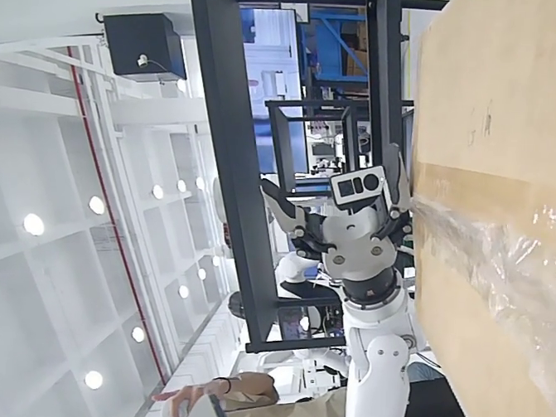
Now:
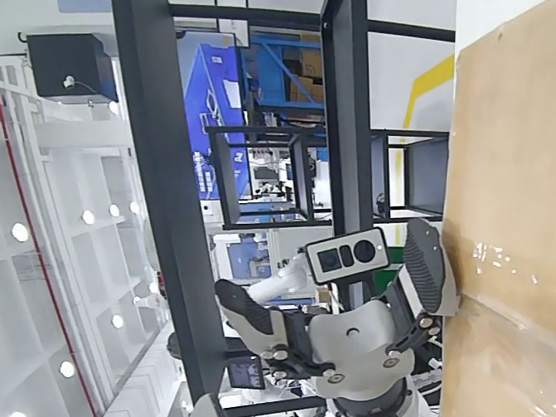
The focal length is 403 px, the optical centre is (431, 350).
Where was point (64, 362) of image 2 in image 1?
[135, 328]
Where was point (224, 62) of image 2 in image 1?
[285, 38]
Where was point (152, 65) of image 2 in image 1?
[221, 46]
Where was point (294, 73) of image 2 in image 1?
[351, 47]
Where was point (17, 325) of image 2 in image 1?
[96, 288]
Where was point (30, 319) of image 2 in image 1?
[107, 283]
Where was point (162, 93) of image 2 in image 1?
[229, 69]
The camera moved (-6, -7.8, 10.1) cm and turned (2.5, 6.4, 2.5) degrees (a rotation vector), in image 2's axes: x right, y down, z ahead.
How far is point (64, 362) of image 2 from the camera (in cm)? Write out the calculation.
Match in image 1: (135, 328)
Lens distortion: too large to triangulate
Depth ≈ 417.1 cm
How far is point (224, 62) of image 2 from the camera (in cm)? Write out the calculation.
Match in image 1: (285, 38)
Lens distortion: too large to triangulate
Depth ≈ 290.4 cm
